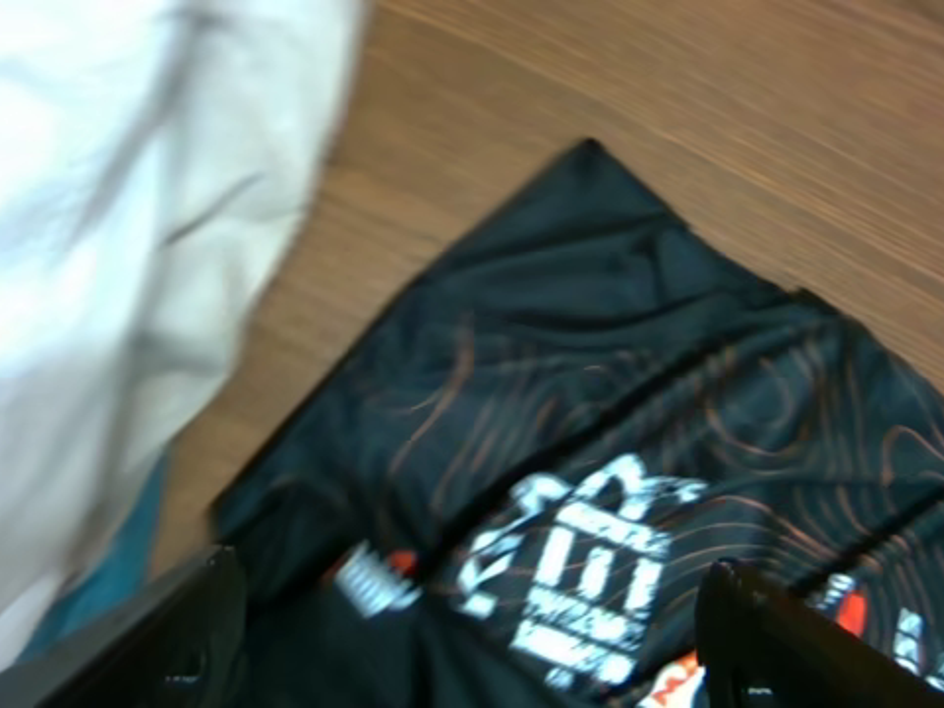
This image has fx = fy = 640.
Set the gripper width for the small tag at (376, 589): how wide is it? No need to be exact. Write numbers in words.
Two centimetres
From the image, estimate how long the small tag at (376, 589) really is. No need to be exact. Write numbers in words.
Three centimetres
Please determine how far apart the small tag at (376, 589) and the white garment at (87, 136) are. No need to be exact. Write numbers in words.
Eighteen centimetres
